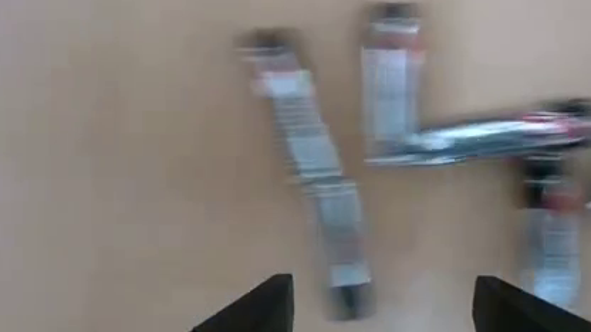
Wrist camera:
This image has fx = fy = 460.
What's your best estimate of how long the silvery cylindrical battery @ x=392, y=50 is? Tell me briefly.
3.7 cm end to end.

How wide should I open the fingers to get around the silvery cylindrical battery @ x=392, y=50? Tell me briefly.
Roughly 1.6 cm.

